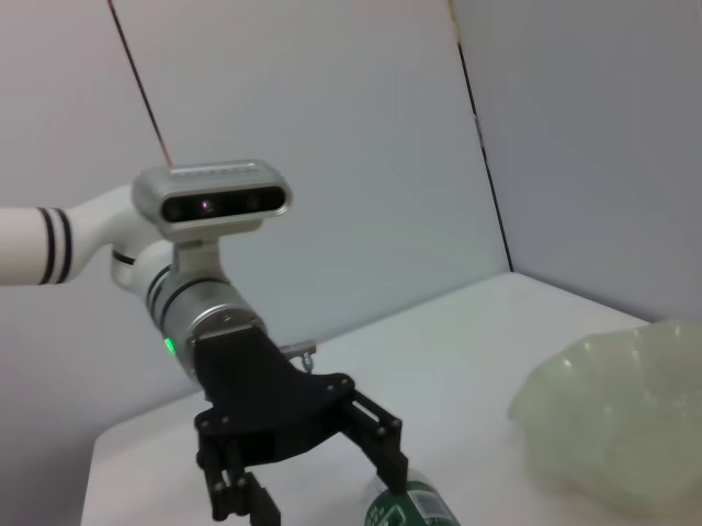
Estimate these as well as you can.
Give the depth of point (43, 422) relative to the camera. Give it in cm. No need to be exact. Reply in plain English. I'd estimate 82 centimeters.
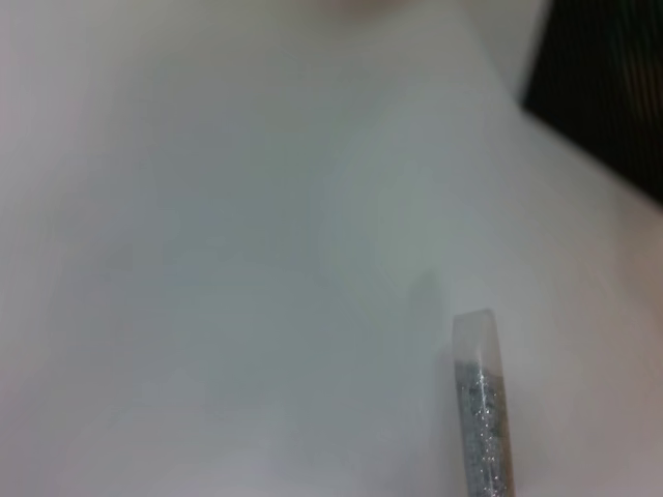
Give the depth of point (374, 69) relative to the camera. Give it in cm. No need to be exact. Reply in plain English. I'd estimate 28 centimeters.
